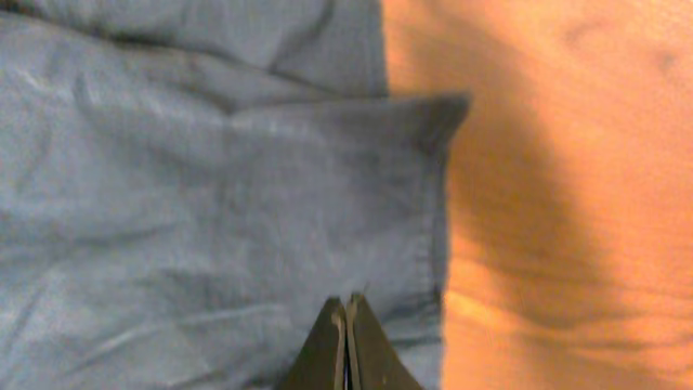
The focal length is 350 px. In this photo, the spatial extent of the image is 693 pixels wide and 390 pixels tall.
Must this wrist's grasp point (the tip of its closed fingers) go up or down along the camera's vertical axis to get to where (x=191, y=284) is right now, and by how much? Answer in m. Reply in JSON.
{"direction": "down", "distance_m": 0.028}

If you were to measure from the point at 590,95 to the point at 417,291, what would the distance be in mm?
230

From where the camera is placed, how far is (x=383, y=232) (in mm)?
265

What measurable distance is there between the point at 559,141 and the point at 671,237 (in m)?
0.134

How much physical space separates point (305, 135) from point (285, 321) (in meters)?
0.135

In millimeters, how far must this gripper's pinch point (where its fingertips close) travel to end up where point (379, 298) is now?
173

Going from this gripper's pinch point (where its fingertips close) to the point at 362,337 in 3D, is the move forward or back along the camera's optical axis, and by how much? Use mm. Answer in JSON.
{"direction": "back", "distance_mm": 26}

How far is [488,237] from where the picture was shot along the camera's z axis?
0.279 meters

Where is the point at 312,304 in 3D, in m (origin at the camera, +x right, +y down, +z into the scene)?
(-0.022, 0.080, 0.252)

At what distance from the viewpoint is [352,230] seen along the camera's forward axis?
0.262 metres

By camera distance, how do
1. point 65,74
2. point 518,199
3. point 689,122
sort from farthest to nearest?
1. point 689,122
2. point 518,199
3. point 65,74

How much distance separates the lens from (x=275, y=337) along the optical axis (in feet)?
0.809

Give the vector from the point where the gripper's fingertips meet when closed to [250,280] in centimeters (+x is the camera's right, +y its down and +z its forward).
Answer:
(-6.5, 2.6, 15.2)

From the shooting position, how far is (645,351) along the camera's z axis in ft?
0.955

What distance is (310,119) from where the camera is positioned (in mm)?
264

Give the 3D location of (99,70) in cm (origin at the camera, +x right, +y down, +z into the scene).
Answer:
(-17.1, -8.6, 24.4)

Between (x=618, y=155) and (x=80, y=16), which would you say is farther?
(x=618, y=155)

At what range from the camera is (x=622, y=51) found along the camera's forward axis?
1.031 ft

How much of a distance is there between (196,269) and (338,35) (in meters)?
0.204

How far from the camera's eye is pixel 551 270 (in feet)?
0.934

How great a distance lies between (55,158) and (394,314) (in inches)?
10.22

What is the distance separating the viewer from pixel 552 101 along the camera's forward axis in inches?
11.75

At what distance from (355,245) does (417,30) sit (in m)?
0.180

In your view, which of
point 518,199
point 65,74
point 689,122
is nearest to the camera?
point 65,74

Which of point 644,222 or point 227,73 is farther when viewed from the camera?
point 644,222

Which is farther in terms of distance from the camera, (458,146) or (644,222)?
(644,222)

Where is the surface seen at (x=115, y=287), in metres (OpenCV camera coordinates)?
(-0.153, 0.063, 0.233)
